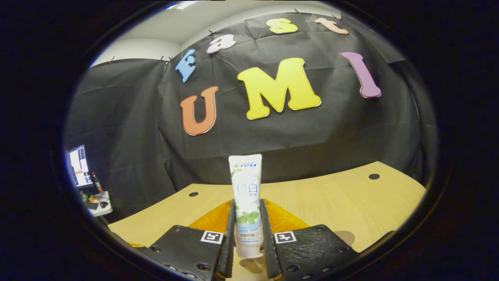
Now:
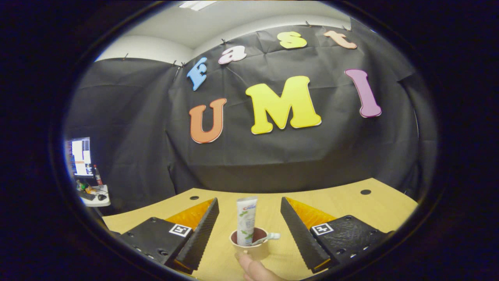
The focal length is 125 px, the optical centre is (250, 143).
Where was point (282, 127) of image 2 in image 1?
[280, 110]
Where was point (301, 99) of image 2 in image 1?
[297, 80]
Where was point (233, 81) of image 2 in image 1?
[223, 68]
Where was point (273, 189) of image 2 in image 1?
[275, 177]
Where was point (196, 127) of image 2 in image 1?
[189, 119]
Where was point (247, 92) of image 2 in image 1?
[239, 77]
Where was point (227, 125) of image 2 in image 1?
[220, 113]
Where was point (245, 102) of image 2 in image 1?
[237, 87]
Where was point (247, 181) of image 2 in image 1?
hidden
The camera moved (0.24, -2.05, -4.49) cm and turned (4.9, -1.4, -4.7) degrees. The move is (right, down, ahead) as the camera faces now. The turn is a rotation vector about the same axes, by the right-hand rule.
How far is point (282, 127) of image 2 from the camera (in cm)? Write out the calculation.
Match in image 1: (280, 110)
Lens distortion: too large to triangulate
Estimated depth ≈ 59.4 cm
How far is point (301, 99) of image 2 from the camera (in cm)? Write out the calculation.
Match in image 1: (297, 80)
Lens distortion: too large to triangulate
Estimated depth ≈ 55.3 cm
